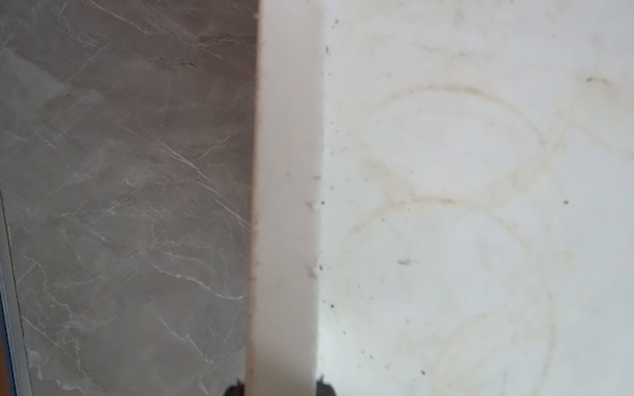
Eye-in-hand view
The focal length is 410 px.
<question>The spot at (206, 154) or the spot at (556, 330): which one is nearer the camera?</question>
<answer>spot at (556, 330)</answer>
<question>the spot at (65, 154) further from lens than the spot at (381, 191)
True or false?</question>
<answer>True</answer>
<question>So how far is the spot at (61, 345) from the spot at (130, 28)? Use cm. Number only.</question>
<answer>27.7</answer>
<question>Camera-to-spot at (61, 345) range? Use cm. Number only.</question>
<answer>36.2</answer>
